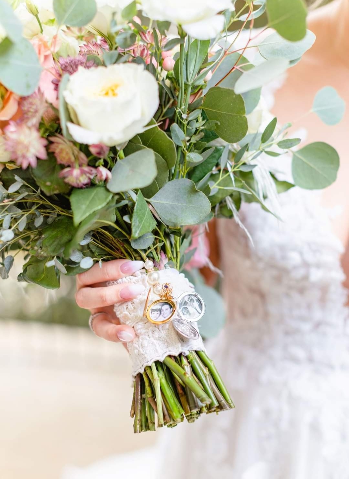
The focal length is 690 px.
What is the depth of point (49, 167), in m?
0.549
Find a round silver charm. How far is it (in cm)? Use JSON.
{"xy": [190, 306], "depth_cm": 62.2}
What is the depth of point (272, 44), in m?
0.596
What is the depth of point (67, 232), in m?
0.591
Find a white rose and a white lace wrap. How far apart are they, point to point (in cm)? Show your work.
White rose: at (110, 103), depth ~ 50.2 cm
White lace wrap: at (150, 332), depth ~ 62.2 cm
Offset in the image plane ~ 18.4 cm
Depth offset = 62.2 - 50.2 = 12.0 cm
Straight-line distance = sqrt(offset in the image plane**2 + depth offset**2) = sqrt(18.4**2 + 12.0**2) = 22.0 cm
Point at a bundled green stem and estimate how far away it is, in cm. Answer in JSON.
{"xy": [177, 391], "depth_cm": 61.8}
